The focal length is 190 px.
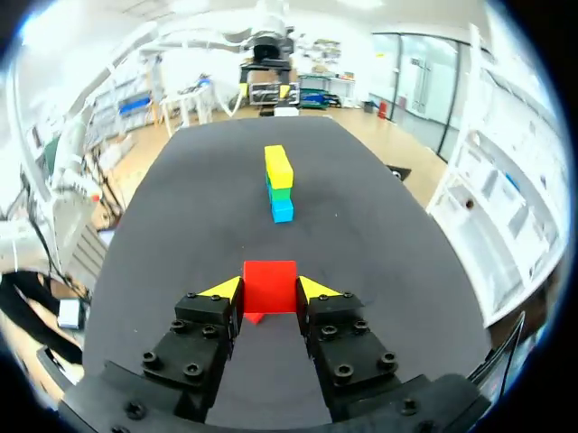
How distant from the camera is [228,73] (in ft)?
10.750

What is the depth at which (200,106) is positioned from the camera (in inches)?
82.61

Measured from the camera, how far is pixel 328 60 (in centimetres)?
344.4

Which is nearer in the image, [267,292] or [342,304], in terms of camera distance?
[342,304]

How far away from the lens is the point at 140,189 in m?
0.388

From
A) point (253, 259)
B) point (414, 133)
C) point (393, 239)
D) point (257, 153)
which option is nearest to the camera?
point (253, 259)

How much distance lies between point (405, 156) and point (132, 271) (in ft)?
10.284

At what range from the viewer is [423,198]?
1.619 m

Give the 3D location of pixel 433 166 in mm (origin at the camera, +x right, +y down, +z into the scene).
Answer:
(2473, -692, 2189)

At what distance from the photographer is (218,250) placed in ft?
0.911

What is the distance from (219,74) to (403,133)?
4141 millimetres

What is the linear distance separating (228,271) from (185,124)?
3.161 m

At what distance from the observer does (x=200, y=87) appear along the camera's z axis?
208.8cm

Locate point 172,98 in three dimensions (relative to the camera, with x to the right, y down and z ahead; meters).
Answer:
(-1.275, -1.375, 1.799)

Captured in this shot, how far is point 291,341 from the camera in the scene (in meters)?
0.185

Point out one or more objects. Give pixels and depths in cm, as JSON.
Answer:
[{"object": "held red cube", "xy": [269, 287], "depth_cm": 10.4}]

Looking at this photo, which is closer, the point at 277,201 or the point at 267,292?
the point at 267,292

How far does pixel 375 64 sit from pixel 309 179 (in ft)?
17.735
